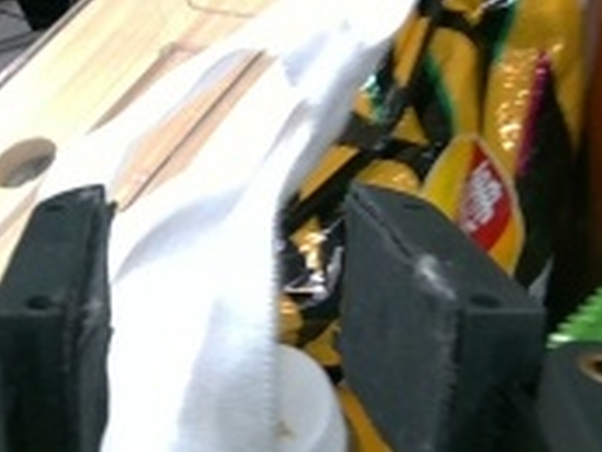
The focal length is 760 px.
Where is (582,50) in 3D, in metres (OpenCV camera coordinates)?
(0.078, -0.050, 0.229)

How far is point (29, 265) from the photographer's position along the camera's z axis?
0.08 meters

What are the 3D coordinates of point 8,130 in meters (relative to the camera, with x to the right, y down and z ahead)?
(-0.214, -0.070, 0.526)

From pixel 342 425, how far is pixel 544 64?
0.12 m

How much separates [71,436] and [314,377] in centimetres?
8.9

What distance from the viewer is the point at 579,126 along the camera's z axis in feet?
0.77

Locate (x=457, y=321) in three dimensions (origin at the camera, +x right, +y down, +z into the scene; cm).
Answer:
(1.4, 0.9, 7.6)

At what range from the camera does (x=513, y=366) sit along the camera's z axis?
0.08 meters

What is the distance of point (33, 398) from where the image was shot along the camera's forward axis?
7.3cm

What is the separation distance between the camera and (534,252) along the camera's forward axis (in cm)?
22.8

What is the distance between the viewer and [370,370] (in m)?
0.10

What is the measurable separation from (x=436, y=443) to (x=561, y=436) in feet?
0.05

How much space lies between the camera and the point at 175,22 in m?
0.58

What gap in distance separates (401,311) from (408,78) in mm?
124

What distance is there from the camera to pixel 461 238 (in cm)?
9.2

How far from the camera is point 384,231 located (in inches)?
3.74
